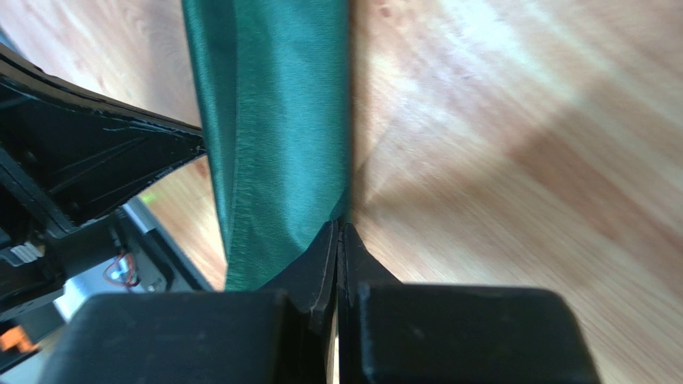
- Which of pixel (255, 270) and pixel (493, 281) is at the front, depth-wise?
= pixel (493, 281)
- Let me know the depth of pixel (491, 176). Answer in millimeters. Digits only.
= 118
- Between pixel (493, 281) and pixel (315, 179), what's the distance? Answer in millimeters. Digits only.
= 85
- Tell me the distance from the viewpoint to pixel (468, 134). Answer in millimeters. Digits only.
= 117
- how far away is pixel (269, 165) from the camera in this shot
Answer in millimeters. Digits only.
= 168
